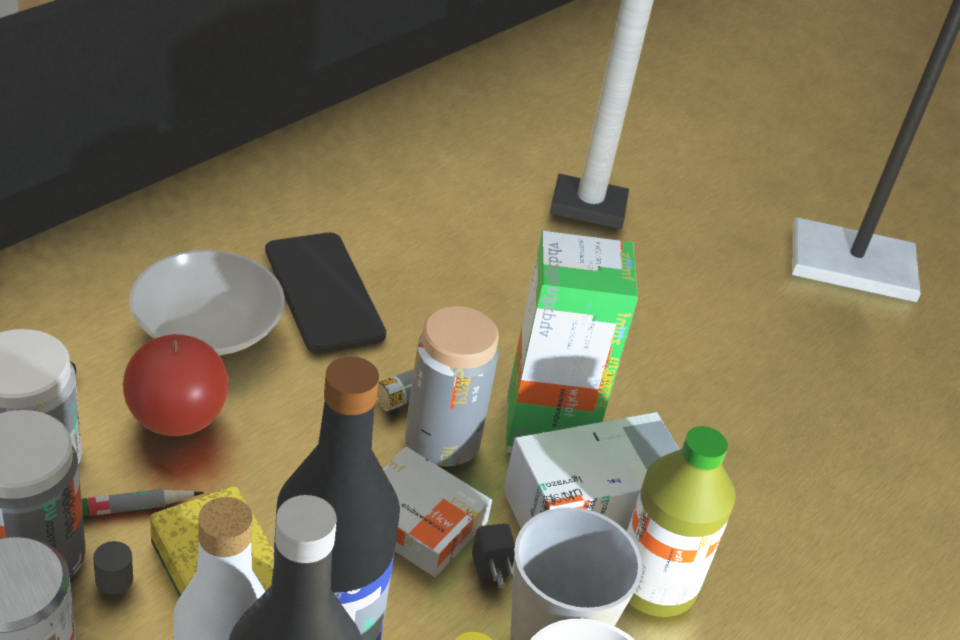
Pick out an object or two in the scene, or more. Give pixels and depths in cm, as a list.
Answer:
- bowl (208, 299): 123.2 cm
- cap (113, 567): 97.7 cm

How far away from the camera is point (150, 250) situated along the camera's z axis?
50.26 inches

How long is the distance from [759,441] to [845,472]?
0.078 metres

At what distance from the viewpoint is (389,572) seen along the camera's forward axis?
868 mm

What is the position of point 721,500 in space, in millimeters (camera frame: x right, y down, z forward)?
(172, 129, 975)

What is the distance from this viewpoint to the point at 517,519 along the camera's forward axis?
109.4 cm

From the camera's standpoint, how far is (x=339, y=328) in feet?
4.007

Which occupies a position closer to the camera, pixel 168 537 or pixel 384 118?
pixel 168 537

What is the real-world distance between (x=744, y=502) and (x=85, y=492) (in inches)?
21.05

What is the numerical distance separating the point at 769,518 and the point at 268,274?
0.486 meters

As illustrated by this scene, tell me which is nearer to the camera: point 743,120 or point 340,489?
point 340,489

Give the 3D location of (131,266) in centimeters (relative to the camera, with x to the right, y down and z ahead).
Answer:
(-32.1, -4.9, 125.7)

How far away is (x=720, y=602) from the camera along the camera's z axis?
1.063 m

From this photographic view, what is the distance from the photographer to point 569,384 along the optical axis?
3.585 feet

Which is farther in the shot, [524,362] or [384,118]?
[384,118]

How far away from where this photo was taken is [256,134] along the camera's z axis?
1.577 m

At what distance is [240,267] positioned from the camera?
1240 millimetres

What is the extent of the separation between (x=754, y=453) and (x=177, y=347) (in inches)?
19.66
